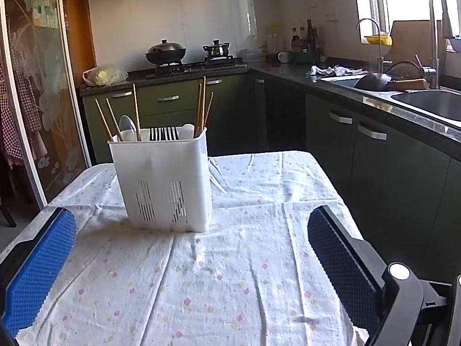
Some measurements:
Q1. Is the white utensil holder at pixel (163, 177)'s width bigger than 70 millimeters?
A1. yes

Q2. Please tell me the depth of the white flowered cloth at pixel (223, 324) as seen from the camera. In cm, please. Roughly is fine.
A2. roughly 26 centimeters

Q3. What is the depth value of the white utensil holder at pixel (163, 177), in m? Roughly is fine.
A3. roughly 0.41 meters

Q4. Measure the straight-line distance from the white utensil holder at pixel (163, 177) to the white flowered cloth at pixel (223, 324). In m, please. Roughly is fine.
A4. roughly 0.22 meters

